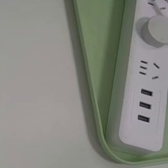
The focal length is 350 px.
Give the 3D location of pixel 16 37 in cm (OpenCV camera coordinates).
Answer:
(-7.3, -4.8, 37.2)

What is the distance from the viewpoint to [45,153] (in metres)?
0.34

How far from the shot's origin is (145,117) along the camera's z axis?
36.0 cm

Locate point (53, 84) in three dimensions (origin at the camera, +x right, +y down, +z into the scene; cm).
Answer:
(-3.3, 0.1, 37.0)

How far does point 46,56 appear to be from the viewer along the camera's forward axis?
0.38 meters

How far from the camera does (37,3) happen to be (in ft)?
1.30

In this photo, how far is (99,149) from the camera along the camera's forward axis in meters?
0.36

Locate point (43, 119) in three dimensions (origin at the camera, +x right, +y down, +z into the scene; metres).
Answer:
(-0.042, 0.036, 0.353)

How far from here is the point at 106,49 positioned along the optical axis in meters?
0.41

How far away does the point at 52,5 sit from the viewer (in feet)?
1.32

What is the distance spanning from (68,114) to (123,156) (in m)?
0.07

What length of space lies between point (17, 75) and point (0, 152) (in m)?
0.08

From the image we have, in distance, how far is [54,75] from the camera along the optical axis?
1.229 feet

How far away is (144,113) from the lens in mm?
361

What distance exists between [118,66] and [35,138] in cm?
12.2
